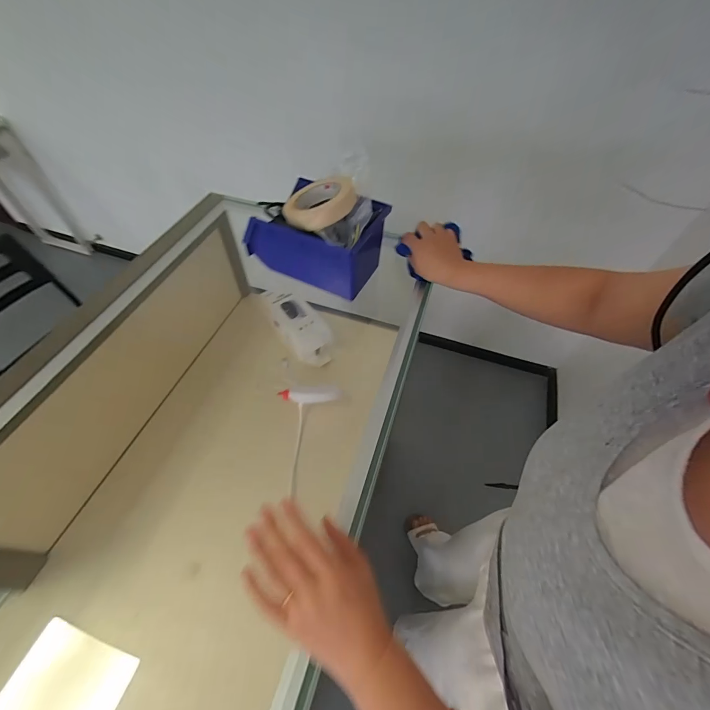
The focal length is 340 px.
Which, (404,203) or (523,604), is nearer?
(523,604)

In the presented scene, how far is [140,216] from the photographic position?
197.7cm

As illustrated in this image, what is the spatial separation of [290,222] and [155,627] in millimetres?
730

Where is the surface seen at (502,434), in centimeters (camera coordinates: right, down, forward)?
(63.9, 34.2, 145.8)

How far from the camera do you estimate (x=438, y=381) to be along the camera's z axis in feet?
5.024

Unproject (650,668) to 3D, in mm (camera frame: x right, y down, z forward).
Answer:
(128, 136, 146)

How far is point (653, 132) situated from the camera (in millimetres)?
771

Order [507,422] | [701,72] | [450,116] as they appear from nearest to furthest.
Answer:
[450,116] < [701,72] < [507,422]

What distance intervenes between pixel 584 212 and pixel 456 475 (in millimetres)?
1034

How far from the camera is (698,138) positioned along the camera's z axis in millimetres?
796

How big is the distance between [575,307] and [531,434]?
1.197 m

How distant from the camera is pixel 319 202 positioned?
57.6 centimetres

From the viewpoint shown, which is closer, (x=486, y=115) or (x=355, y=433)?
(x=486, y=115)

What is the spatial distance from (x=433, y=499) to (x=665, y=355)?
4.044 feet

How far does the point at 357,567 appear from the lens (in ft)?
1.024

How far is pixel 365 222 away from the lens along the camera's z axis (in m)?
0.487

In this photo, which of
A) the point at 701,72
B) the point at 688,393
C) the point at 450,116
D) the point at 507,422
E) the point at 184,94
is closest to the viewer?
the point at 688,393

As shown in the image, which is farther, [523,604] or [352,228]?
[352,228]

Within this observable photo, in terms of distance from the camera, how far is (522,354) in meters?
1.665

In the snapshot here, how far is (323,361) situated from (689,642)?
758mm

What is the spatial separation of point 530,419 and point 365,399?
3.116ft

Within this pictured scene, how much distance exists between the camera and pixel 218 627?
602 mm

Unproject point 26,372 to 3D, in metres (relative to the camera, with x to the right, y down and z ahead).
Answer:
(-0.498, 0.026, 0.512)
